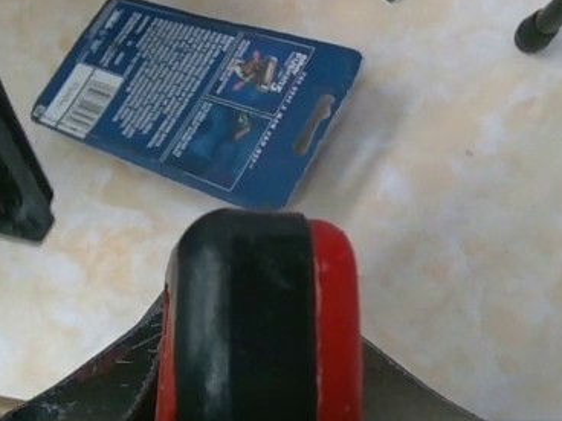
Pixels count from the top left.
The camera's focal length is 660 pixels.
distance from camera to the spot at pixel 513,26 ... 0.367 m
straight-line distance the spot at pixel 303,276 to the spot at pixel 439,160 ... 0.286 m
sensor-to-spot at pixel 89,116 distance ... 0.399 m
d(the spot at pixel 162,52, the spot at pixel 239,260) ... 0.347 m
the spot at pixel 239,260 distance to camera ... 0.076 m
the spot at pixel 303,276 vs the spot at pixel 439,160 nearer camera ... the spot at pixel 303,276
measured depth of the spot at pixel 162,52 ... 0.400 m
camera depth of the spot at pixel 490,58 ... 0.364 m
